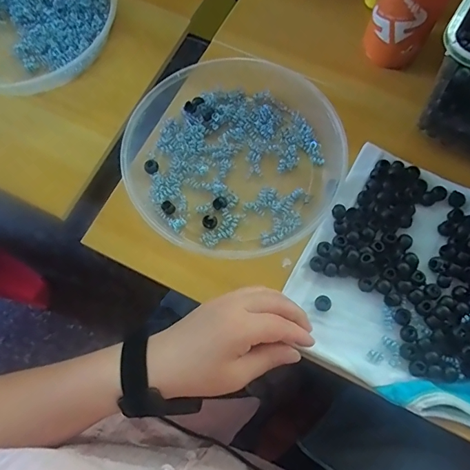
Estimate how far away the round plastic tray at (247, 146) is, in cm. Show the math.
Edge pixels: (119, 161), (348, 160)
Real size ≈ 25.1 cm
Size in the image = √((348 − 119)² + (161 − 160)²) = 229 px
Focal length ≈ 420 px
Distance = focal length × real size ÷ size in the image = 420 × 25.1 ÷ 229 = 46.0 cm
